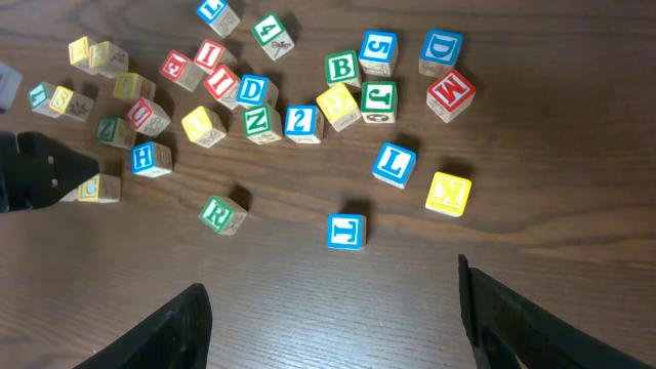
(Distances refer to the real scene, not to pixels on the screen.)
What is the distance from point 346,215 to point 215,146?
17.9 centimetres

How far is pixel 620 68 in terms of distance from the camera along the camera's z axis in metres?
0.282

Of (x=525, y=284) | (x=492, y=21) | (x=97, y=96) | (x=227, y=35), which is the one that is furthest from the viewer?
(x=97, y=96)

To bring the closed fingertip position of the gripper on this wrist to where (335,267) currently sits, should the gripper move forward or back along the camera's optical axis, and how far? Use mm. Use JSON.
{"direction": "forward", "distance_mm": 225}

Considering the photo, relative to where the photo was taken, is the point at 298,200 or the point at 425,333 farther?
the point at 298,200

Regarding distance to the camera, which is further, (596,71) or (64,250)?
(64,250)

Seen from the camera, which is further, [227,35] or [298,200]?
[227,35]

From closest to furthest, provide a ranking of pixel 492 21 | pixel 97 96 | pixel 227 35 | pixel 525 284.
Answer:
pixel 525 284 < pixel 492 21 < pixel 227 35 < pixel 97 96

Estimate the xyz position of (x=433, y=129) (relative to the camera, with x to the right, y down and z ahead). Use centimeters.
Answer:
(10.3, -5.1, 31.5)

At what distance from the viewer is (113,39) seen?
17.45 inches

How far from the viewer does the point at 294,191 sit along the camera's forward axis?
343mm

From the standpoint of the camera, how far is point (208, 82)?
35.4 centimetres

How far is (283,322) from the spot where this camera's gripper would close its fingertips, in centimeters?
25.5

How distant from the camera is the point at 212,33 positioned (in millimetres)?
400

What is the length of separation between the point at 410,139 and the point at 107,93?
0.391m

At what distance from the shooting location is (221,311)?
1.128 feet

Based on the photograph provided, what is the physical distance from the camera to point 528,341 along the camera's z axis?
0.211ft

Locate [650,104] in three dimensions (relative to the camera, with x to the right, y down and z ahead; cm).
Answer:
(26.8, -6.5, 27.2)

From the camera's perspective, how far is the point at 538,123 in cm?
29.2

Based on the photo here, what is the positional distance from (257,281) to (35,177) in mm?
218

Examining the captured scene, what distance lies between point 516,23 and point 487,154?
5.08 inches

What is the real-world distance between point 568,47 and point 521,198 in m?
0.143

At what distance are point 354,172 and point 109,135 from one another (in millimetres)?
285

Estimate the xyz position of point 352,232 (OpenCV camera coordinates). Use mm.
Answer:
(24, 43, 290)

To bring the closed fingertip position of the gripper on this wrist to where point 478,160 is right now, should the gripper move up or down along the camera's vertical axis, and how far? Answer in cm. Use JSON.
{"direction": "up", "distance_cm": 5.5}

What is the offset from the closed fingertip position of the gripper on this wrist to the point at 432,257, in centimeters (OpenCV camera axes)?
(9.6, 3.2, 20.4)

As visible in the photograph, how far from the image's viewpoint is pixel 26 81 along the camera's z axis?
477 millimetres
